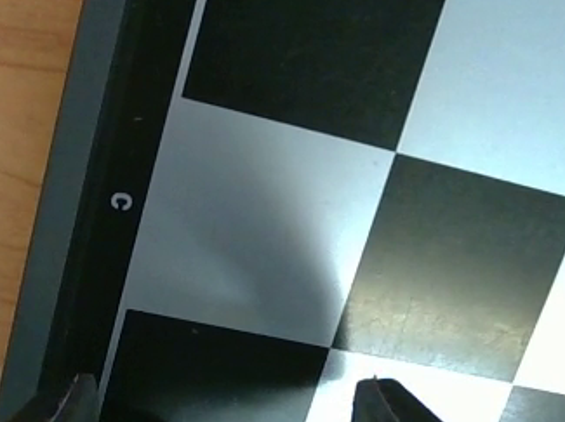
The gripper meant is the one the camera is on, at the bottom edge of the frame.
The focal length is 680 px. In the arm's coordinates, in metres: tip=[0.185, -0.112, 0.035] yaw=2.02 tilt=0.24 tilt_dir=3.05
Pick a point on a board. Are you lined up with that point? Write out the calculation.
Board: pixel (91, 190)
Where the gripper would land: (221, 389)
Offset right in the image: about -0.018 m
Offset up in the image: about 0.032 m
Image right, in the arm's axes = (cos(yaw), sin(yaw)) = (cos(2.02), sin(2.02)) = (-0.434, 0.901)
Image up, in the arm's axes = (-sin(yaw), cos(yaw)) = (-0.901, -0.434)
Move = offset right * image right + offset up * image up = -0.018 * (-0.434, 0.901) + 0.032 * (-0.901, -0.434) = (-0.021, -0.030) m
Target = tip + move = (0.185, -0.112) + (-0.021, -0.030) = (0.164, -0.142) m
Length of the move = sqrt((-0.021)^2 + (-0.030)^2) = 0.037 m
Lined up (within 0.02 m)? 0.037 >= 0.02, so no
